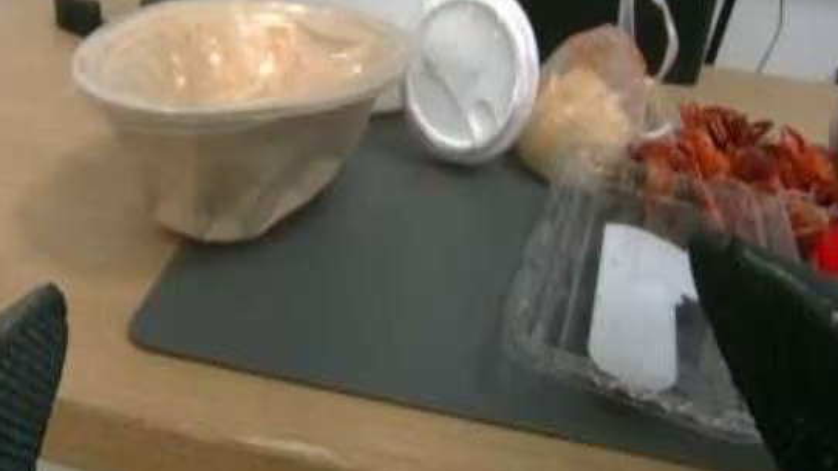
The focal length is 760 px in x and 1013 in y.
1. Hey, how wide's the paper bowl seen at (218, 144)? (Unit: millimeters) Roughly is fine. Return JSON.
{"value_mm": 115}
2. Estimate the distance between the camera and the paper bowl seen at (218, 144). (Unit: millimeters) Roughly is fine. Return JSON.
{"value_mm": 309}
